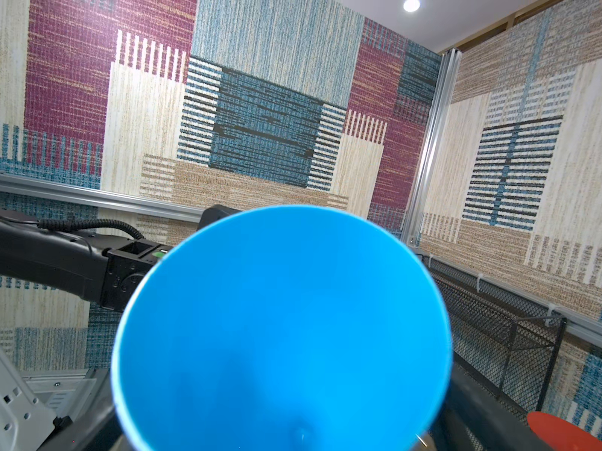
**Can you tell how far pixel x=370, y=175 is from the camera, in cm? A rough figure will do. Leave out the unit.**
75

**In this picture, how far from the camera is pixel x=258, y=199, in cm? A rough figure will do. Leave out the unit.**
66

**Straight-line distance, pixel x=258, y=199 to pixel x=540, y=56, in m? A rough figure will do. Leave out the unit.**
0.68

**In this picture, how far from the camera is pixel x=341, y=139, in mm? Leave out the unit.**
696

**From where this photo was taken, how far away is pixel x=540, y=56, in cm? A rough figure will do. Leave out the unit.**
54

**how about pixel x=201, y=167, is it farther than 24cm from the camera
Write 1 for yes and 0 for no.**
1

